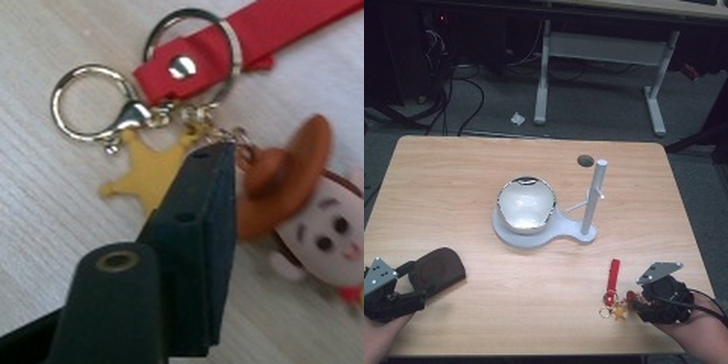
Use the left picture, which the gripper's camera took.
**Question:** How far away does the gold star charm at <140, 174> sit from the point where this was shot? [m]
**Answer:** 0.14 m

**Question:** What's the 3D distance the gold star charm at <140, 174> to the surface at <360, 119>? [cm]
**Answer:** 7 cm

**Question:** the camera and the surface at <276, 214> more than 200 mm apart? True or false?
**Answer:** false

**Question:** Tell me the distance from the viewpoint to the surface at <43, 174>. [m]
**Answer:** 0.15 m

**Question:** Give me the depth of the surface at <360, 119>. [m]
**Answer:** 0.15 m

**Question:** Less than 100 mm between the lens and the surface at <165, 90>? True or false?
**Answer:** false

